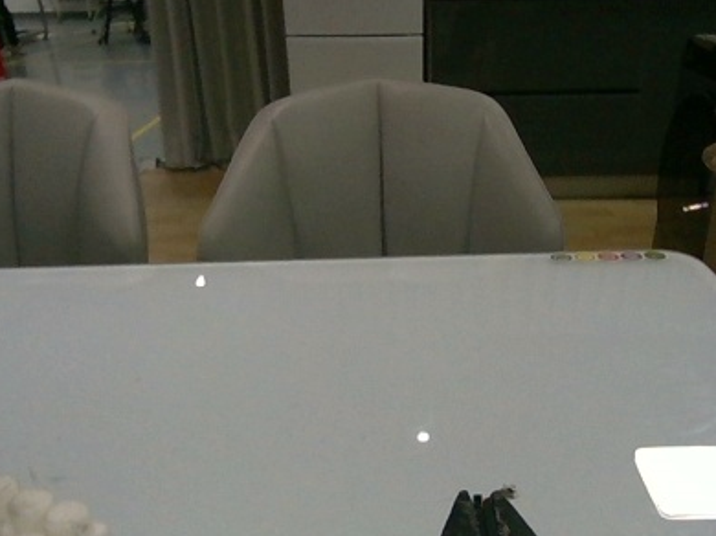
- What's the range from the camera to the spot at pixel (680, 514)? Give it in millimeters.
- 473mm or so.
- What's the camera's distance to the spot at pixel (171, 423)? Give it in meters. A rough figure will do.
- Close to 0.60m.
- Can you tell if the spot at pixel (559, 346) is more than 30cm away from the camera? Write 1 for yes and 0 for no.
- 1
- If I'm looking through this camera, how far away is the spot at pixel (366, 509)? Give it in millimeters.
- Somewhere near 492mm.
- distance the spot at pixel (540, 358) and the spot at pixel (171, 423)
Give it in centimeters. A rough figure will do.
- My estimate is 34cm.
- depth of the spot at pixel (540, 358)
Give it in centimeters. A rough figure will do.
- Around 67cm.
